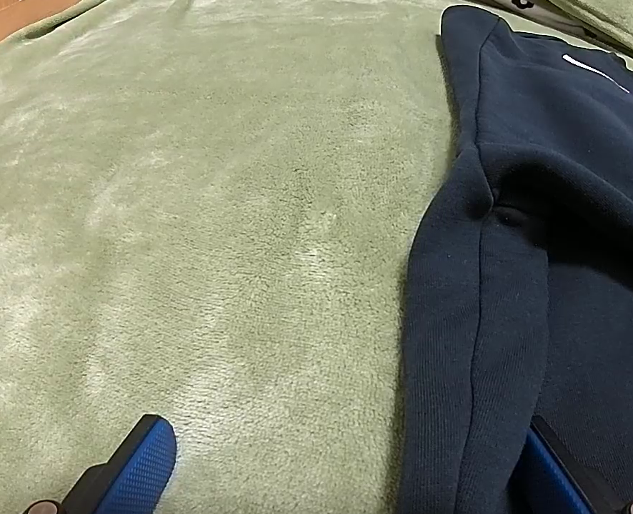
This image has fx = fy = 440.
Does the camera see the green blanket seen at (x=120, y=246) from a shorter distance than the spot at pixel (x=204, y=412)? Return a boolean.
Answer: false
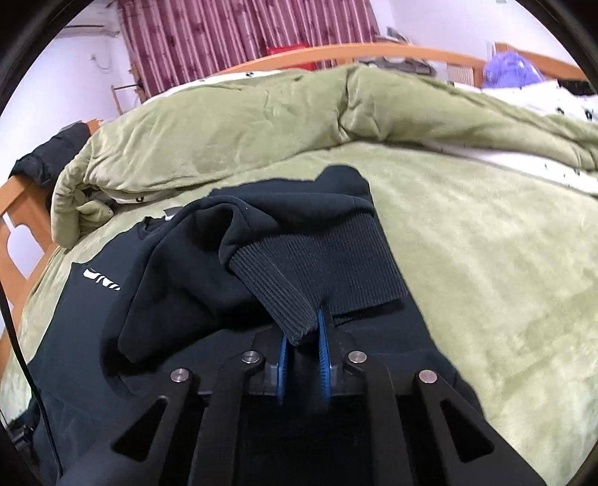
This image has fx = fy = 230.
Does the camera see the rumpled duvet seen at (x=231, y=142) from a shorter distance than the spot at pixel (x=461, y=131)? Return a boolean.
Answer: false
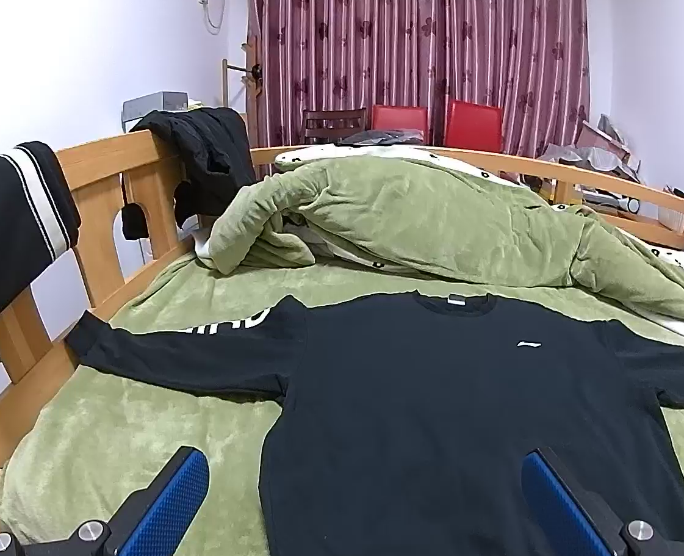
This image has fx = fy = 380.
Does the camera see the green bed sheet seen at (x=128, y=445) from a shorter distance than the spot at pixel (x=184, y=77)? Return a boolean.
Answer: true
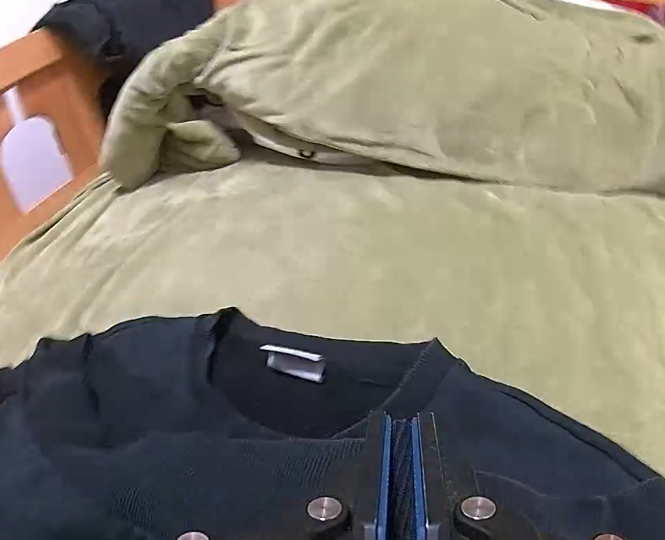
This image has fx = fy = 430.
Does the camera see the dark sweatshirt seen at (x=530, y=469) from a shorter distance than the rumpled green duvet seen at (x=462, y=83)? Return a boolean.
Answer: true
